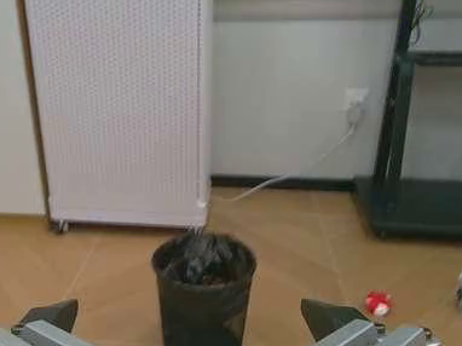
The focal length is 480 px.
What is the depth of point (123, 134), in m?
1.572
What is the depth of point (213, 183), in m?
2.118
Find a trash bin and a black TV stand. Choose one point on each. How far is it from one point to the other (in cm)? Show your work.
Trash bin: pixel (203, 270), depth ≈ 112.9 cm
Black TV stand: pixel (402, 207), depth ≈ 171.7 cm
Offset across the image ≈ 77.7 cm
Depth offset = 171.7 − 112.9 = 58.8 cm
Straight-line distance = √(offset across the image² + depth offset²) = √(77.7² + 58.8²) = 97.4 cm
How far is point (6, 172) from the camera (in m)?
1.689
